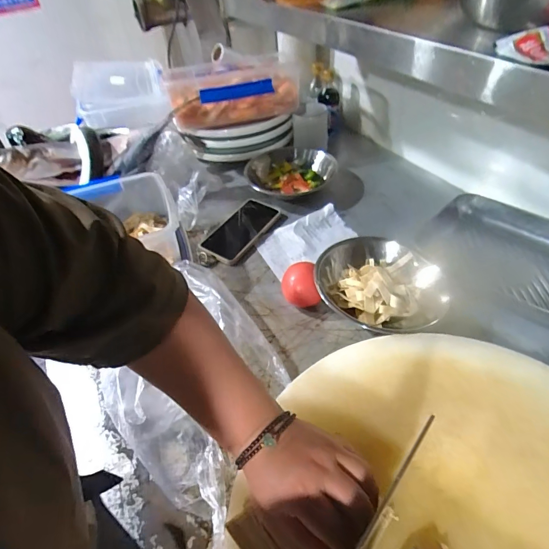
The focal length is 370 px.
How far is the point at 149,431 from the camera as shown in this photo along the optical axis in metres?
0.450

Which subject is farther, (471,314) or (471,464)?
(471,314)

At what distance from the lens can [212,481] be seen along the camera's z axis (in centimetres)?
39.0

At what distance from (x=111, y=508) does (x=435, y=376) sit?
379 millimetres

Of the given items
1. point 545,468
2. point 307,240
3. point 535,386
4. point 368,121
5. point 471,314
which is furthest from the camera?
point 368,121

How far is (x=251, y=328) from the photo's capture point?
1.675 feet

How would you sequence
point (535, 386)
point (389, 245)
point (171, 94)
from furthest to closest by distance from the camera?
point (171, 94) → point (389, 245) → point (535, 386)

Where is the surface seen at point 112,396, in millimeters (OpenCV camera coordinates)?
(-196, 147, 451)

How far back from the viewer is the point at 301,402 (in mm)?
414

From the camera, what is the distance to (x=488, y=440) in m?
0.371

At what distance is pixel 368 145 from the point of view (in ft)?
2.986

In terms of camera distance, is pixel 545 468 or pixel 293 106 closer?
pixel 545 468

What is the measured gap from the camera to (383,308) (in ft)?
1.721

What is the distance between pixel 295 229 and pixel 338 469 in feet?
1.565

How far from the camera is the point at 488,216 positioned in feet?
2.126

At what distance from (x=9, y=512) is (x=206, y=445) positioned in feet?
0.902

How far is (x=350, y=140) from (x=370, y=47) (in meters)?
0.519

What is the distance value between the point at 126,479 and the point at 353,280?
37.8cm

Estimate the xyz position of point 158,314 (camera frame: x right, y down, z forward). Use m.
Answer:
(-0.090, 0.031, 0.289)

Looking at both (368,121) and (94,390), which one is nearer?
(94,390)

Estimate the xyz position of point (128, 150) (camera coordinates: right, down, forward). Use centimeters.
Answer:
(-30.2, -25.7, 77.0)

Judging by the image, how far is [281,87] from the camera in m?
0.797

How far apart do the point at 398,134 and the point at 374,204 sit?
0.248 m
